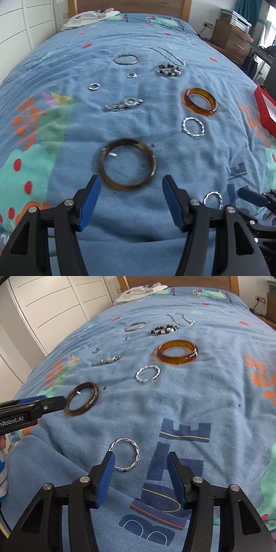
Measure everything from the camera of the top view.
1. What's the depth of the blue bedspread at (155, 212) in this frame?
about 0.13m
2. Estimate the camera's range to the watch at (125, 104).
about 0.22m
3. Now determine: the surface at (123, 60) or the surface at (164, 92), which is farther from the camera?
the surface at (123, 60)
